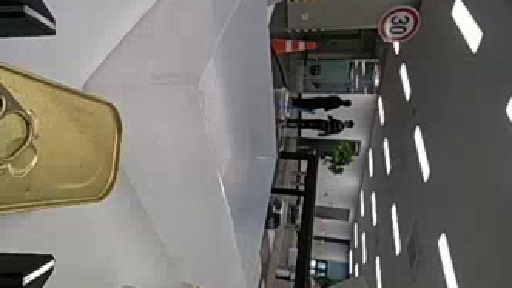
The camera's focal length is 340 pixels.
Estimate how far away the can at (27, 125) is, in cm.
14.4
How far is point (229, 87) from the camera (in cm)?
52.8
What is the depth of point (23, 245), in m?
0.198
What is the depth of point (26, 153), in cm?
13.9
